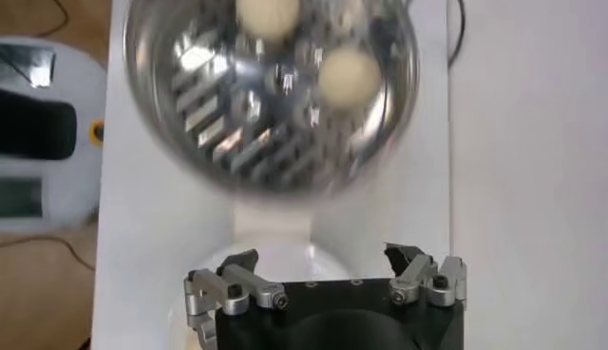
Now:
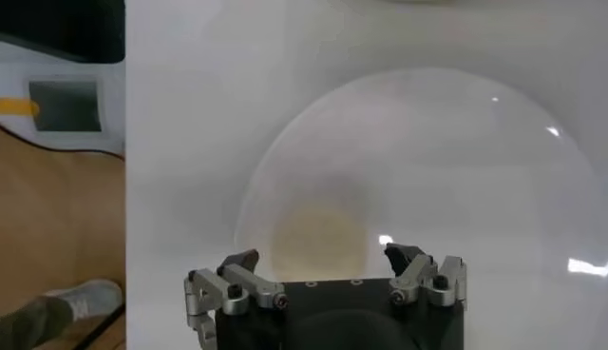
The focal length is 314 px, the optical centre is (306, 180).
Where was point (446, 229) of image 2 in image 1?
hidden
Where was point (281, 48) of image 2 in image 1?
[190, 219]
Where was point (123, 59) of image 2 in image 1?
[72, 154]
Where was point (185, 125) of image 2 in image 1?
[132, 264]
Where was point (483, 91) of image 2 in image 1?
[301, 239]
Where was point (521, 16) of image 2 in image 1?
[321, 199]
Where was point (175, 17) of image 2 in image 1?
[128, 202]
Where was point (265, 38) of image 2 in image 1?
[181, 214]
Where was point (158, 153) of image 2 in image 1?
[114, 281]
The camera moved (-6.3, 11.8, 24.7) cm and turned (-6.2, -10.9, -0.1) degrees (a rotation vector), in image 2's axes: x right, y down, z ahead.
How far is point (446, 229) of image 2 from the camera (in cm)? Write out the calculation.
Same point in image 1: hidden, so can't triangulate
Estimated depth ≈ 27.6 cm
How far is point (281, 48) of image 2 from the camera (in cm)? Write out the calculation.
Same point in image 1: (190, 219)
Lens distortion: small
Corrected for the turn = (190, 219) rotated by (6.2, 10.9, 0.1) degrees = (255, 184)
Shift in y = 184 − 48 = 136 px
Pixels from centre = 184 − 180 = 4 px
Depth = (focal length × move down − pixels from centre × move ahead) ÷ shift = (314 × 11.8 − 4 × 24.7) ÷ 136 = (3705.2 − 98.8) ÷ 136 = 3606.4 ÷ 136 = 26.5 cm
